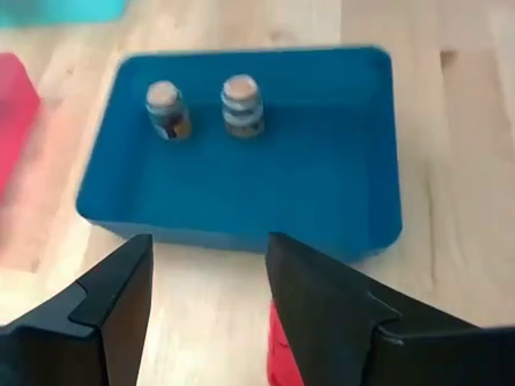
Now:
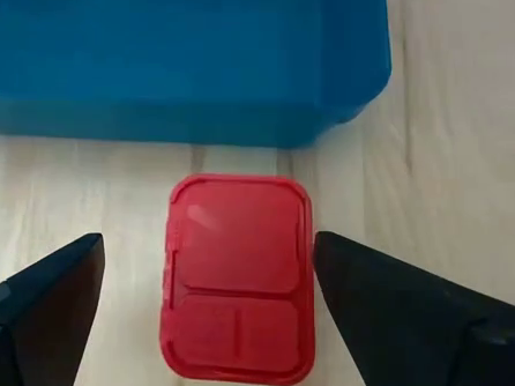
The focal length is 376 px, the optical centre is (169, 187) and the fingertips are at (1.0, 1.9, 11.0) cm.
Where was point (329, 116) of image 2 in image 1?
[365, 251]
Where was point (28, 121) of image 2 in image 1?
[176, 240]
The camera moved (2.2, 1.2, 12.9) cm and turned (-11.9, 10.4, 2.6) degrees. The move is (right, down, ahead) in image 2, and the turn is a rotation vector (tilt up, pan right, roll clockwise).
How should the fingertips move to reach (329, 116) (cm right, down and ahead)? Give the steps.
In image 1: (365, 251)
Lens distortion: small
Corrected for the turn = (365, 251) rotated by (11.9, -10.4, -2.6) degrees = (284, 164)
Disparity in y = 164 − 116 = 48 px
Pixels from centre = 164 − 187 = -23 px
Depth = (focal length × move down − pixels from centre × move ahead) / disparity = (376 × 1.2 − (-23) × 12.9) / 48 = (451.2 − (-296.7)) / 48 = 747.9 / 48 = 15.6 cm
Right of the camera = (x − centre x) × depth / focal length = (329 − 169) × 15.6 / 376 = 6.6 cm
Down from the camera = (y − centre y) × depth / focal length = (116 − 187) × 15.6 / 376 = -2.9 cm
Offset = (right, down, depth) − fingertips = (6.6, -2.9, 15.6) − (1.0, 1.9, 11.0) = (5.6, -4.8, 4.6) cm
Between the fingers? no
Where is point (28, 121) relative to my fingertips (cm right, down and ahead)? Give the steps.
In image 1: (176, 240)
Lens distortion: small
Corrected for the turn = (176, 240) rotated by (11.9, -10.4, -2.6) degrees = (108, 163)
Disparity in x = 108 − 28 = 80 px
Pixels from centre = 108 − 169 = -61 px
Depth = (focal length × move right − pixels from centre × move ahead) / disparity = (376 × 2.2 − (-61) × 12.9) / 80 = (827.2 − (-786.9)) / 80 = 1614.1 / 80 = 20.2 cm
Right of the camera = (x − centre x) × depth / focal length = (28 − 169) × 20.2 / 376 = -7.6 cm
Down from the camera = (y − centre y) × depth / focal length = (121 − 187) × 20.2 / 376 = -3.5 cm
Offset = (right, down, depth) − fingertips = (-7.6, -3.5, 20.2) − (1.0, 1.9, 11.0) = (-8.6, -5.4, 9.2) cm
Between the fingers? no
